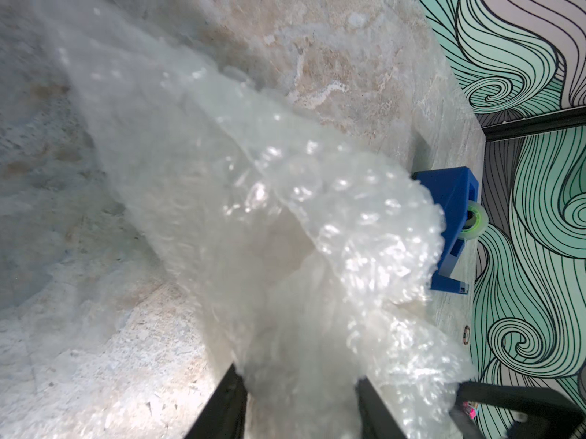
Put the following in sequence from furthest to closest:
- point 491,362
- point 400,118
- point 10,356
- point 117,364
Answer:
point 491,362
point 400,118
point 117,364
point 10,356

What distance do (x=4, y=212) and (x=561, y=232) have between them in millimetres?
887

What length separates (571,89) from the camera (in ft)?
1.699

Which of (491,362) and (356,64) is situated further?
(491,362)

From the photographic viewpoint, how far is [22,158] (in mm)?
104

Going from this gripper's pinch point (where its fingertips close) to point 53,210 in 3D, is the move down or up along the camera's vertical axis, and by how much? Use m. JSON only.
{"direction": "up", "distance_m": 0.056}

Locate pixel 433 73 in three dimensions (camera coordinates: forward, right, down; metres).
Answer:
(0.397, 0.225, -0.219)

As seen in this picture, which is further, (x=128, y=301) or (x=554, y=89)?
(x=554, y=89)

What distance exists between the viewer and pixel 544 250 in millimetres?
589

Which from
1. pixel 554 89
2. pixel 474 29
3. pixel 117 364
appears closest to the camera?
pixel 117 364

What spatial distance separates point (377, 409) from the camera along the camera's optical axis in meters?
0.065

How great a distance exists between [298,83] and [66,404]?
235 mm

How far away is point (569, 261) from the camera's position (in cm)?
55.8

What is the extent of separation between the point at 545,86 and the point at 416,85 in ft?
1.307

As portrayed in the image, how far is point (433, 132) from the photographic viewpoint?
40.7cm

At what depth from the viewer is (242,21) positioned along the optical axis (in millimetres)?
174

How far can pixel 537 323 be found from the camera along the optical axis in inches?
22.90

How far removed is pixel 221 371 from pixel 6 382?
3.82 inches

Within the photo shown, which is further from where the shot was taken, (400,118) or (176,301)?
(400,118)

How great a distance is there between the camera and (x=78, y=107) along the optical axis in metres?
0.115

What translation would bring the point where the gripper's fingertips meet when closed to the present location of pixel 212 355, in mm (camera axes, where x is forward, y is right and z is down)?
(61, -52, 29)

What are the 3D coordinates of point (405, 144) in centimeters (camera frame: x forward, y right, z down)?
(33.6, 15.3, -9.6)

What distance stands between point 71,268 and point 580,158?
2.970 ft

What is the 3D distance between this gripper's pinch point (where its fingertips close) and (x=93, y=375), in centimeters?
10.1

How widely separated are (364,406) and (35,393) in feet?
0.449

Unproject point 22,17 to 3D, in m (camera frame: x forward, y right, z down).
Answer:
(0.106, -0.114, -0.080)

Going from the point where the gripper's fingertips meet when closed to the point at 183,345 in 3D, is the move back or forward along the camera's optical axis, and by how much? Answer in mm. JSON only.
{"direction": "forward", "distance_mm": 50}
